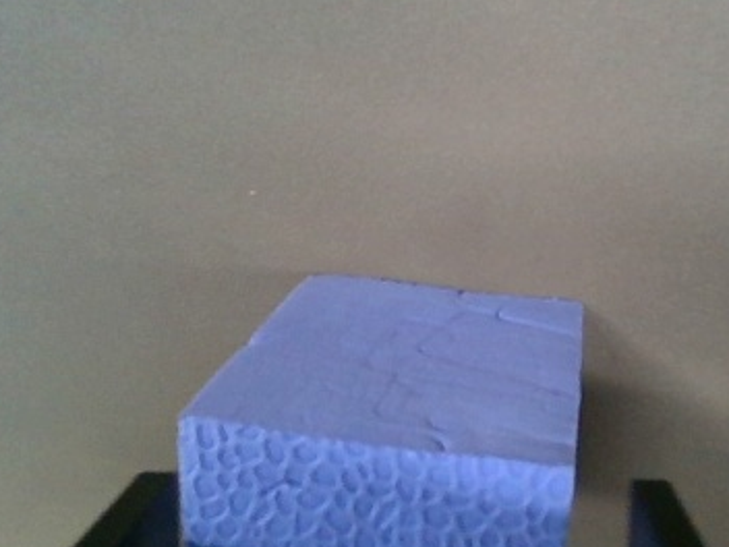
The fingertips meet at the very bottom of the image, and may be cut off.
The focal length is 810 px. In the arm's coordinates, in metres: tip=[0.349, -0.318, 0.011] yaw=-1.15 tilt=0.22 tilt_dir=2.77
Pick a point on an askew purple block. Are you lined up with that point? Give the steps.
Askew purple block: pixel (377, 452)
Going straight down, the gripper lands at: (405, 521)
Gap right in the image ≈ 0.006 m (measured in the arm's xy plane; from this camera angle, the point appears left of the landing spot)
Gap up in the image ≈ 0.040 m
Image right, in the arm's axes = (cos(yaw), sin(yaw)) = (cos(-1.15), sin(-1.15)) = (0.408, -0.913)
Image up, in the arm's axes = (-sin(yaw), cos(yaw)) = (0.913, 0.408)
Move = gap right × image right + gap up × image up = 0.006 × (0.408, -0.913) + 0.040 × (0.913, 0.408) = (0.039, 0.011) m
Target = tip + move = (0.349, -0.318) + (0.039, 0.011) = (0.388, -0.307) m
Length of the move = √(0.039² + 0.011²) = 0.041 m
Lined up (within 0.02 m)? 0.041 ≥ 0.02, so no
